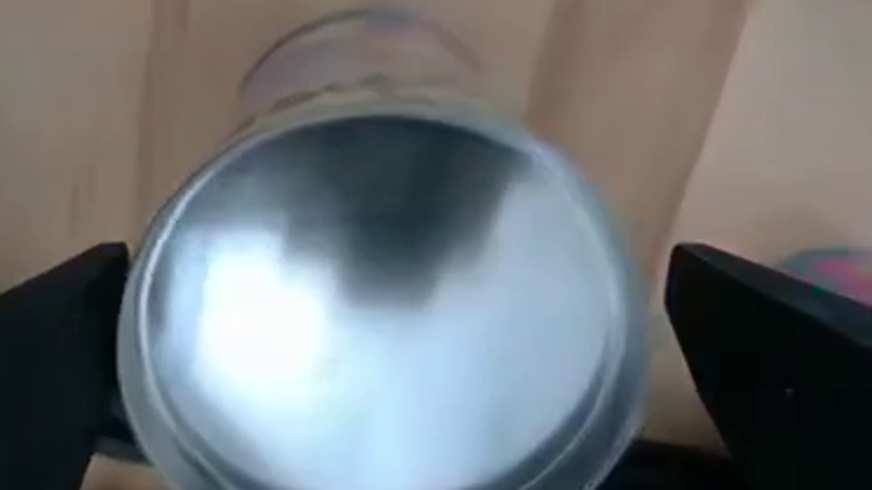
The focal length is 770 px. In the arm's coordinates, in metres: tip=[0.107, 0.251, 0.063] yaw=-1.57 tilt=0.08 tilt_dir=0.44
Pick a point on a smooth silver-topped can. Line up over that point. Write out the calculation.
Smooth silver-topped can: at (378, 329)
Going straight down, the gripper lands at: (412, 271)
Gap right in the picture ≈ -0.005 m
Gap up in the picture ≈ -0.004 m
Picture right, in the arm's axes = (cos(yaw), sin(yaw)) = (cos(-1.57), sin(-1.57)) = (0.001, -1.000)
Picture up, in the arm's axes = (-sin(yaw), cos(yaw)) = (1.000, 0.001)
Move = gap right × picture right + gap up × picture up = -0.005 × (0.001, -1.000) + (-0.004) × (1.000, 0.001) = (-0.004, 0.005) m
Target = tip + move = (0.107, 0.251) + (-0.004, 0.005) = (0.103, 0.256) m
Distance to move = √((-0.004)² + 0.005²) = 0.006 m
Lined up already (within 0.02 m)? 0.006 < 0.02, so yes
